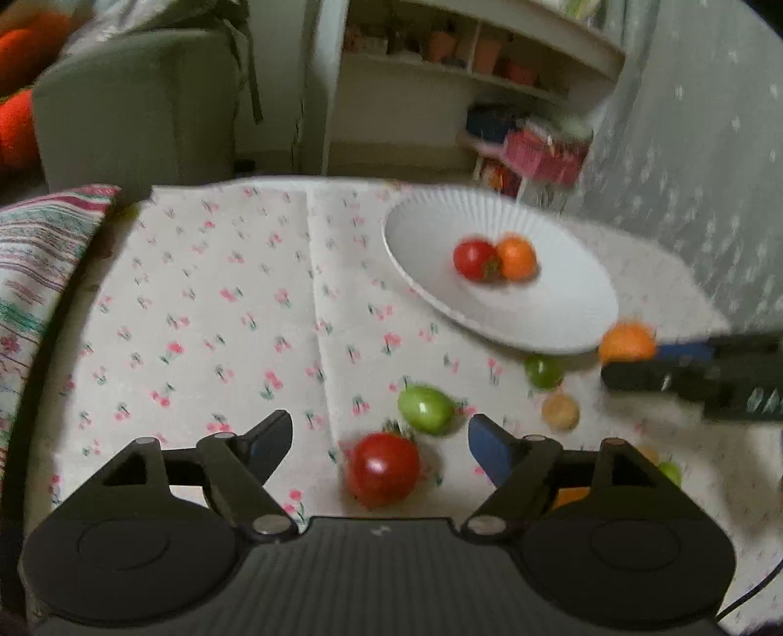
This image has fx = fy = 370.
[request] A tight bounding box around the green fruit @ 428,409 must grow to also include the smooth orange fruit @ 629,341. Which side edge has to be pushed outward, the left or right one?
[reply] Right.
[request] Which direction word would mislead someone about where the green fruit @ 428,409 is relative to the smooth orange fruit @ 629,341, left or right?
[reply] Right.
